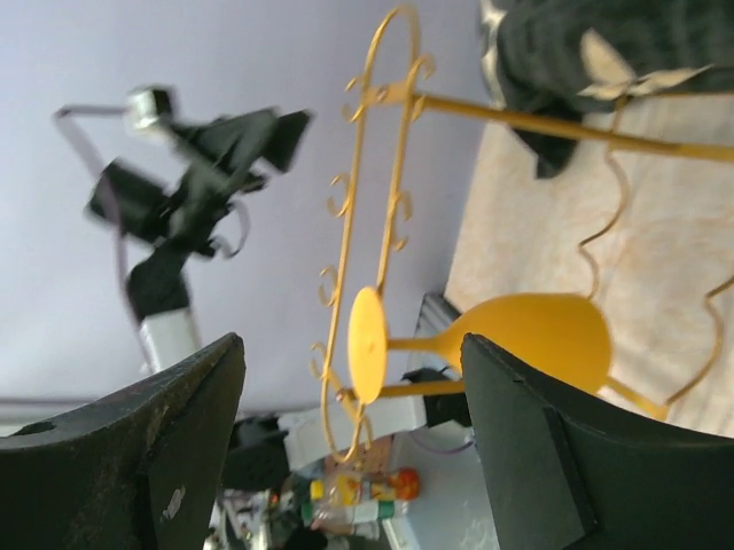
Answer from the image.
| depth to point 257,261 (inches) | 32 |
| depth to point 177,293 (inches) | 20 |
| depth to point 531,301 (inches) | 12 |
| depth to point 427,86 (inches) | 30 |
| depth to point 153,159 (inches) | 28 |
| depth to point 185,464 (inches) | 4 |
